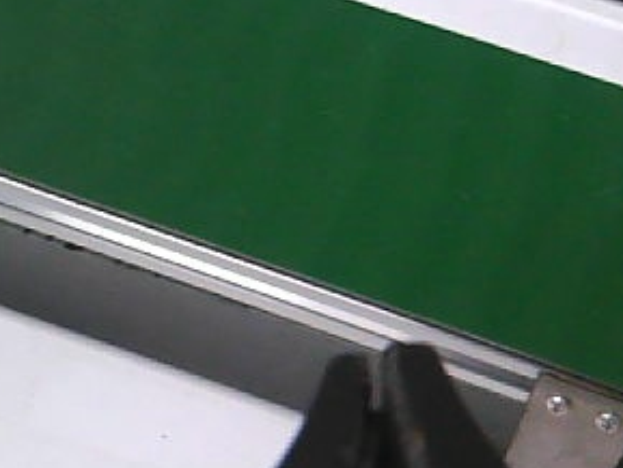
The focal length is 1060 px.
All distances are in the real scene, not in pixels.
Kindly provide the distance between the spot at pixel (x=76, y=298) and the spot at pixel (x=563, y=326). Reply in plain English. Straight-line distance, the spot at pixel (x=76, y=298) to the spot at pixel (x=563, y=326): 16.8 cm.
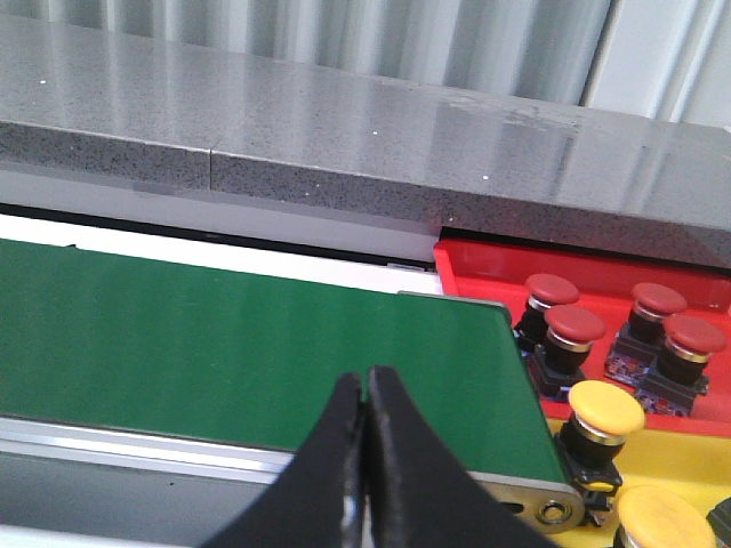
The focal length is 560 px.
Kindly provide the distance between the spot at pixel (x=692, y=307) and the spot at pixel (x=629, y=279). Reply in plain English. Straight-line distance, the spot at pixel (x=692, y=307) to the spot at pixel (x=629, y=279): 7.6 cm.
